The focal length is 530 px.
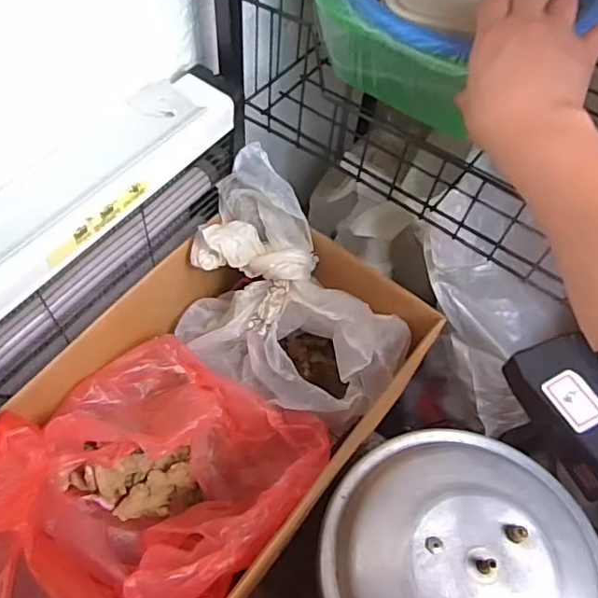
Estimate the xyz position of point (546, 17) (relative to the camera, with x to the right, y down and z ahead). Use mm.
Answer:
(150, -169, 371)

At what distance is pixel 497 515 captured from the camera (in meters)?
0.44

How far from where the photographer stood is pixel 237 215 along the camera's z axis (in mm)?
505

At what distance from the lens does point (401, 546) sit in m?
0.41

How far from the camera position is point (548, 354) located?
0.793 ft

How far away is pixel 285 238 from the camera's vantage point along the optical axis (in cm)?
50.9

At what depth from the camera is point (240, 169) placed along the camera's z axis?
0.49 m

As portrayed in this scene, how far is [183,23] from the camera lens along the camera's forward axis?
448 mm

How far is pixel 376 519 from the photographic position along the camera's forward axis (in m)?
0.43

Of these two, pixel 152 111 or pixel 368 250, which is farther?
pixel 368 250

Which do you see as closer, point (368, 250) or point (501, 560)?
point (501, 560)

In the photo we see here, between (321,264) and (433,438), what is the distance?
0.20m

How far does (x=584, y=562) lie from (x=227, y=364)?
349mm

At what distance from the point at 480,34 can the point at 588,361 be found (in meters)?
0.24

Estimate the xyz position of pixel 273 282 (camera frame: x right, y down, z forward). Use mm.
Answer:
(-25, -11, 500)

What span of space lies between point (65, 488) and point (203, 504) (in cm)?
11.7

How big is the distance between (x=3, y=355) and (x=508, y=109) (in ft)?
1.24

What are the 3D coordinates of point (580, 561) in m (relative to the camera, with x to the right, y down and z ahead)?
(0.233, 0.221, 0.434)

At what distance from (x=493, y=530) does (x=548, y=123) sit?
30.7 cm

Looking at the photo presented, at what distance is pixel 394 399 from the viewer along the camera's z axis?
0.53 meters
